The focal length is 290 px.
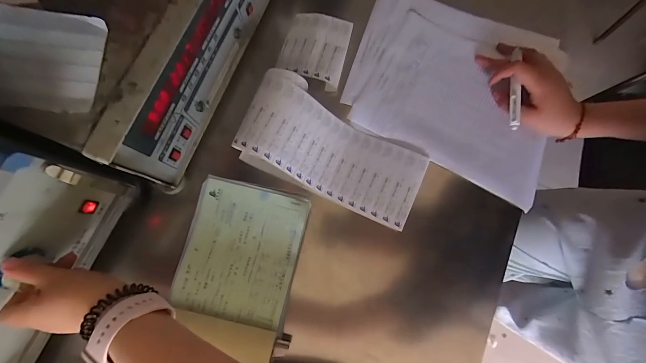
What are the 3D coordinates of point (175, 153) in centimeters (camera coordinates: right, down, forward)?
(-19.8, -3.8, 38.9)

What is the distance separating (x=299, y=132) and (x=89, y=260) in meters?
0.315

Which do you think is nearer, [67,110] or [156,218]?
[67,110]

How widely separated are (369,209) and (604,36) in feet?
6.513

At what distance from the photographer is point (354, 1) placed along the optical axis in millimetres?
760

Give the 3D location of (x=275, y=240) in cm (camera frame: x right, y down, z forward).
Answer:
(-6.3, 7.8, 38.3)

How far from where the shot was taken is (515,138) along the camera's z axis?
438mm

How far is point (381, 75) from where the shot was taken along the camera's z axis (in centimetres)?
45.6

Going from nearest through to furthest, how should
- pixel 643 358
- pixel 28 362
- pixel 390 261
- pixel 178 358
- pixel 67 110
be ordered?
pixel 178 358 → pixel 67 110 → pixel 28 362 → pixel 643 358 → pixel 390 261

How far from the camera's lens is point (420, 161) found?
16.54 inches

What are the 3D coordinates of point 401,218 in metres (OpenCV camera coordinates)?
(0.107, 0.051, 0.397)

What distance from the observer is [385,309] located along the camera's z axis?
0.573 m

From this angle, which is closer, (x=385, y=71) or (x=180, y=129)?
(x=180, y=129)

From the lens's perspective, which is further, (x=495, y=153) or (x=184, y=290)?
(x=495, y=153)

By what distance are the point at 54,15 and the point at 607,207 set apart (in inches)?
30.44

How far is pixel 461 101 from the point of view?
1.487 ft

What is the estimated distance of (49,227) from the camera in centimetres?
30.6

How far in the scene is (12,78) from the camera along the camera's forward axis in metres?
0.294

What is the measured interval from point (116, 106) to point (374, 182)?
317mm

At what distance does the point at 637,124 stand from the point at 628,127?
10 mm

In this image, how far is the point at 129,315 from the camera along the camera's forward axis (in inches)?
9.56

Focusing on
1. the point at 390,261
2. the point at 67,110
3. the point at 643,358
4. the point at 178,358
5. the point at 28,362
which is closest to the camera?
the point at 178,358

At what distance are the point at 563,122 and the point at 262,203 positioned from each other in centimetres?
43.7
